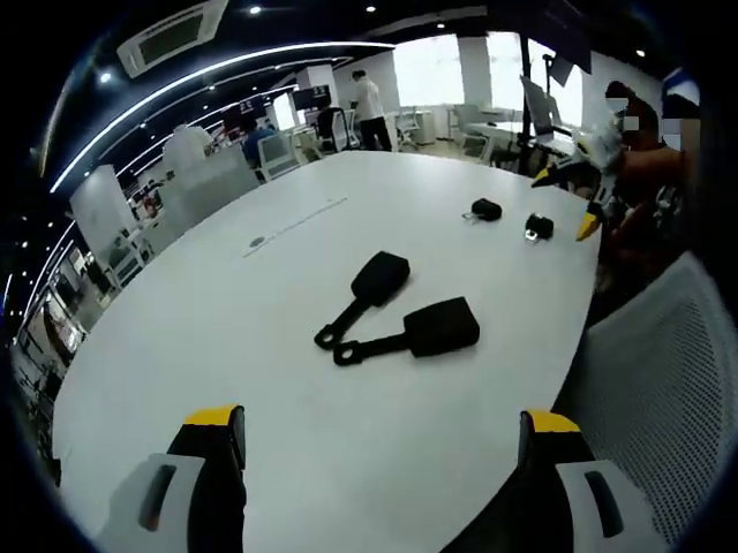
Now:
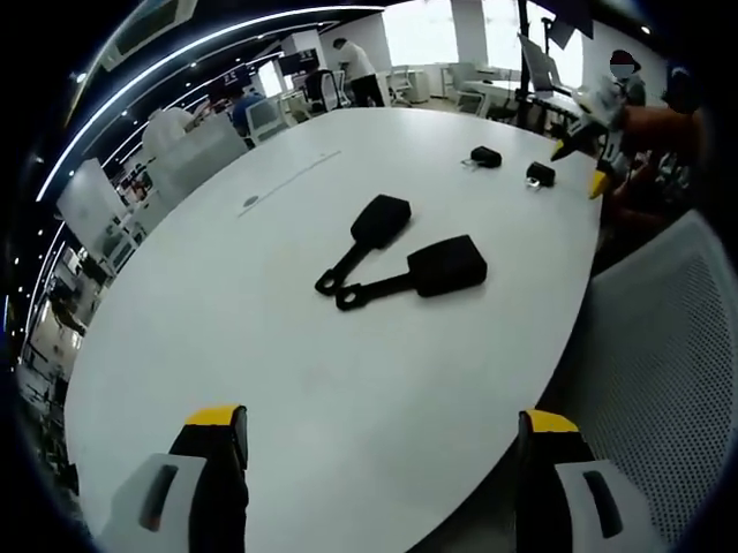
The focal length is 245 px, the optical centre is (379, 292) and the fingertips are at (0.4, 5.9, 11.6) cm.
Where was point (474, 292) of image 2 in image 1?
[466, 352]
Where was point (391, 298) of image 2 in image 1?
[386, 357]
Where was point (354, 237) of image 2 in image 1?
[354, 294]
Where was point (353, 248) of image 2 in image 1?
[352, 304]
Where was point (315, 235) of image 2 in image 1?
[317, 286]
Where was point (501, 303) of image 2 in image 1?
[491, 364]
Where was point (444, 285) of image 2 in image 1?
[438, 346]
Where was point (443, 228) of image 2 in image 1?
[440, 287]
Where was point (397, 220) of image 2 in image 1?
[396, 279]
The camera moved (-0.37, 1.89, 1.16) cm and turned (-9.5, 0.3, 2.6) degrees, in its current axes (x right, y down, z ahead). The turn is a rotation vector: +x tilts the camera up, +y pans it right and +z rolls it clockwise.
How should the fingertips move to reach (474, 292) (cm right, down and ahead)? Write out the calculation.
Match in image 1: (466, 352)
Lens distortion: too large to triangulate
Depth: about 23.5 cm
Right of the camera: about 9.7 cm
Down from the camera: about -0.1 cm
Offset = (right, down, depth) - fingertips = (9.7, -0.1, 23.5) - (0.4, 5.9, 11.6) = (9.3, -6.0, 11.9) cm
Is that point where the fingertips would close? no
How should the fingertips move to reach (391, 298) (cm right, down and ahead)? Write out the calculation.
Match in image 1: (386, 357)
Lens distortion: small
Without the rotation = (386, 357) rotated by (9.5, -0.3, -2.6) degrees = (386, 315)
Disparity in y = 315 - 298 = 17 px
Pixels from centre = 315 - 292 = 23 px
Depth = (focal length * move down - pixels from centre * move ahead) / disparity = (245 * 1.89 - 23 * 1.16) / 17 = (463.05 - 26.68) / 17 = 436.37 / 17 = 25.7 cm
Right of the camera = (x - centre x) * depth / focal length = (391 - 379) * 25.7 / 245 = 1.3 cm
Down from the camera = (y - centre y) * depth / focal length = (298 - 292) * 25.7 / 245 = 0.6 cm
Offset = (right, down, depth) - fingertips = (1.3, 0.6, 25.7) - (0.4, 5.9, 11.6) = (0.9, -5.3, 14.1) cm
Is that point where the fingertips would close? no
